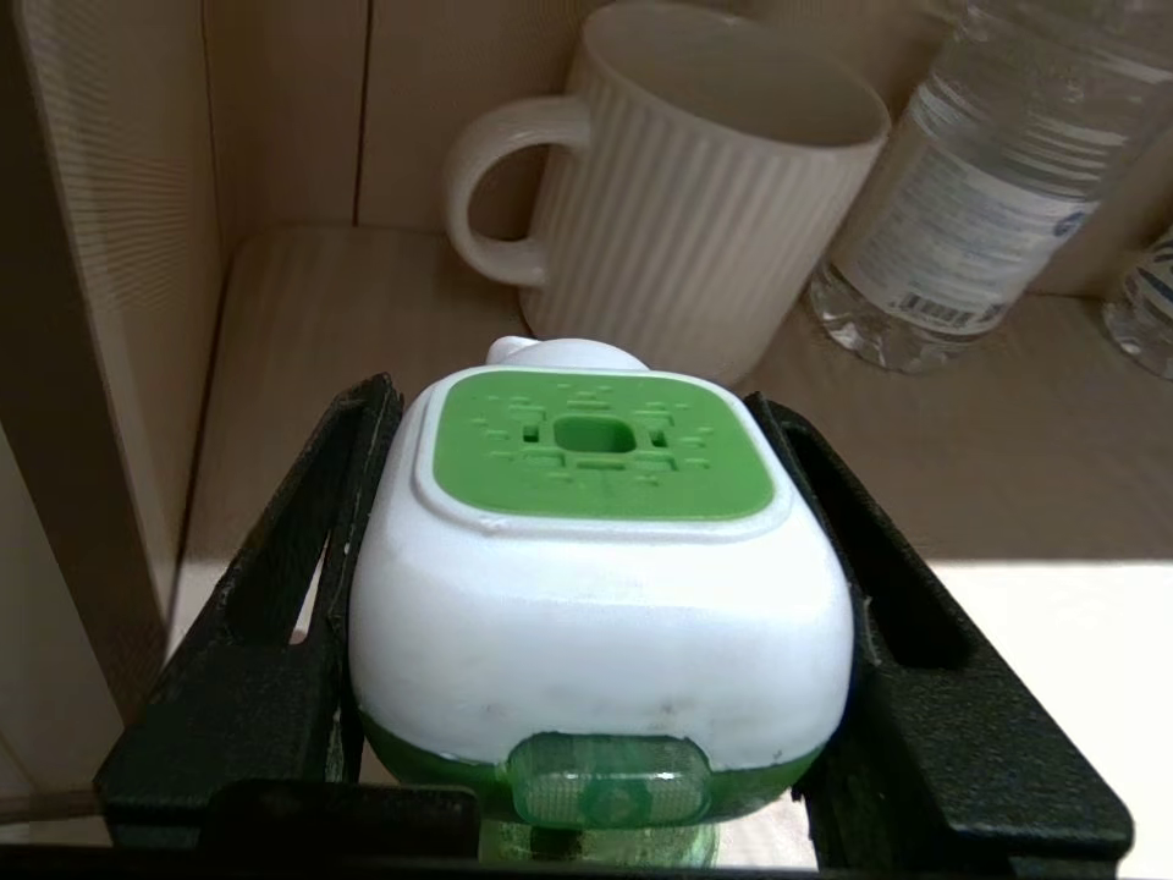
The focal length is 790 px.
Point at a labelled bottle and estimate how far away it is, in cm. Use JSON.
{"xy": [1061, 81], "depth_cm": 23.9}
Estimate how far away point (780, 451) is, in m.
0.099
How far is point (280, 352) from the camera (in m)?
0.266
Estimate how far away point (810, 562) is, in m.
0.075
